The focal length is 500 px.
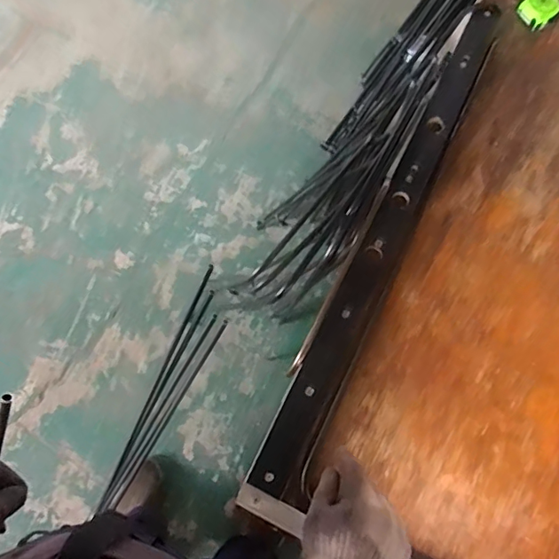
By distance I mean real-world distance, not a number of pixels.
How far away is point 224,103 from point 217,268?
0.602m

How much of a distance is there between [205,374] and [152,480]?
0.317m

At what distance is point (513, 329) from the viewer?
709 mm

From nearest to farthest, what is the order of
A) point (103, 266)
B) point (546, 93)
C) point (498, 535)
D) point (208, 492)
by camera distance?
point (498, 535) < point (546, 93) < point (208, 492) < point (103, 266)

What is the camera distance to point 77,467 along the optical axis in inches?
55.41

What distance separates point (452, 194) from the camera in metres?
0.764

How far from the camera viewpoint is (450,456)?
2.173 ft

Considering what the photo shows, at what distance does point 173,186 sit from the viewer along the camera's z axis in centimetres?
166.7

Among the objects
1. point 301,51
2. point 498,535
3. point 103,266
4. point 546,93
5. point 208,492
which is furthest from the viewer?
point 301,51

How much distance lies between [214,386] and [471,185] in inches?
38.81

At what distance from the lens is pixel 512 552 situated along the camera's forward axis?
622mm

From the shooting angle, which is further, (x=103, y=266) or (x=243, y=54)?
(x=243, y=54)

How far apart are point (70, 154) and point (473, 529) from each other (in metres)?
1.611

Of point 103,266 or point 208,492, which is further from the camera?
point 103,266

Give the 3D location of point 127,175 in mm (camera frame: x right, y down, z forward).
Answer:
(-511, -351, 1691)

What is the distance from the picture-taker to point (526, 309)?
0.718 metres

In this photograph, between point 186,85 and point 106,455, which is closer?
point 106,455

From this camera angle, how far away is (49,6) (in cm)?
184.1

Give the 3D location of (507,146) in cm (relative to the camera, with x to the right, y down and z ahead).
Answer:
(36.5, -21.2, 79.2)

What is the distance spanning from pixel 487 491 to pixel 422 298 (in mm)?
267

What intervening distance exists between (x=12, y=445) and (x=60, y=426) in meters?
0.134

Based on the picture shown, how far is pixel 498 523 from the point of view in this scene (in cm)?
63.0

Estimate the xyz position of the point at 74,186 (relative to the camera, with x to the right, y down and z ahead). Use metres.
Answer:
(-0.676, -0.307, 1.666)
